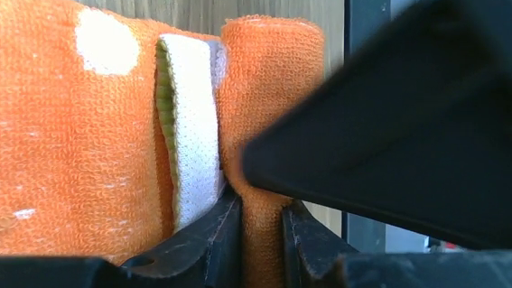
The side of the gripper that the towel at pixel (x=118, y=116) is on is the left.
